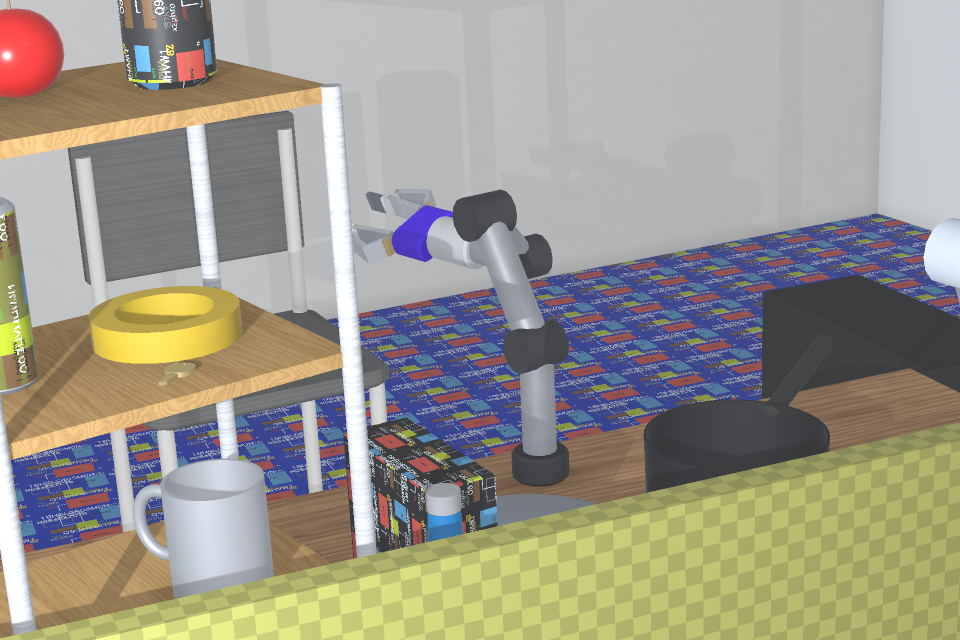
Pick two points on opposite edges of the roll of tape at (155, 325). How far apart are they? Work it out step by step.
True size ≈ 11.2 cm
Opposite edges: (90, 333), (240, 316)
Size in the image = √((240 − 90)² + (333 − 316)²) = 151 px
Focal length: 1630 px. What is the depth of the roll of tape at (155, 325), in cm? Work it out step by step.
Distance from the camera = focal length × true size ÷ size in the image = 1630 × 11.2 ÷ 151 = 120.9 cm
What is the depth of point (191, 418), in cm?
270.0
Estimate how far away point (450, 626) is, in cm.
76.8
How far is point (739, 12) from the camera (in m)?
4.917
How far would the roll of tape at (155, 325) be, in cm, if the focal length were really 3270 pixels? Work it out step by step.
Distance from the camera = focal length × true size ÷ size in the image = 3270 × 11.2 ÷ 151 = 242.5 cm
